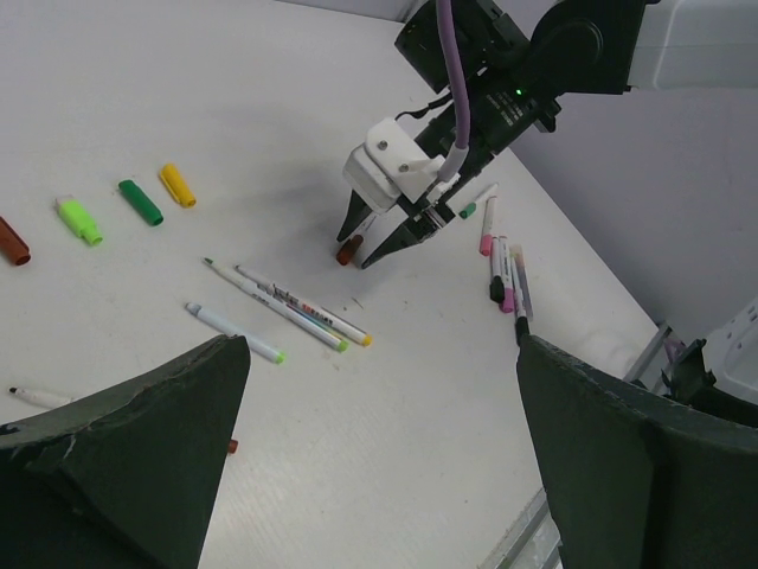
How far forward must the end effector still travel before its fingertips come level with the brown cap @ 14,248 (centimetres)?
12.5
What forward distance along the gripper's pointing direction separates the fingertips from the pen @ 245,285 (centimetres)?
15.8
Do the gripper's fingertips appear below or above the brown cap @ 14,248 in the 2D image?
below
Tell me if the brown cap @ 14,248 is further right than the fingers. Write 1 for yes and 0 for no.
0
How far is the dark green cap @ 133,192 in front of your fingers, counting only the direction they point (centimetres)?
20.6
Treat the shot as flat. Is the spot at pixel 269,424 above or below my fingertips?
below
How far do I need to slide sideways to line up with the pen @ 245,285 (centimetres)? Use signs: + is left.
11.0
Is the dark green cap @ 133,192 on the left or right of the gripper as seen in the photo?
left
